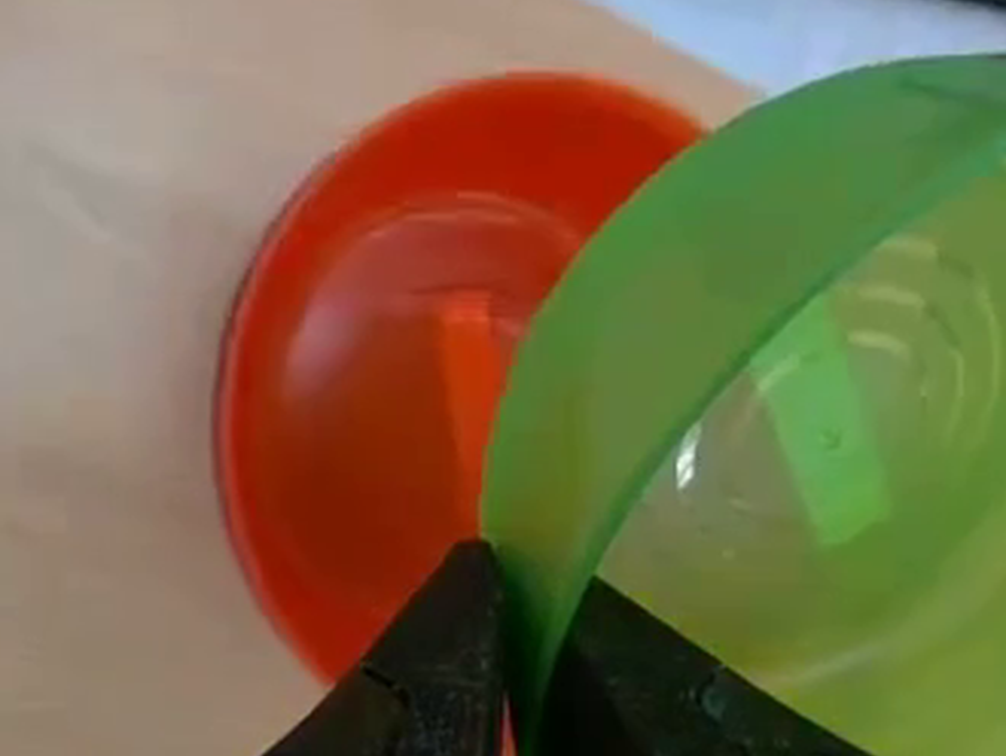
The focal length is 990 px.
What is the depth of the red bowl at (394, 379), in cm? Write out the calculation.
Actual size: about 11.9 cm
Opposite edges: (255, 592), (542, 75)
Apparent size = sqrt((542 - 255)^2 + (592 - 75)^2) = 591 px
Depth = focal length * actual size / apparent size = 990 * 11.9 / 591 = 19.9 cm
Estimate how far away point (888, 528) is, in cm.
14.6
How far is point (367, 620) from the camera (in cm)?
20.6
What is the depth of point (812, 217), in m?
0.08
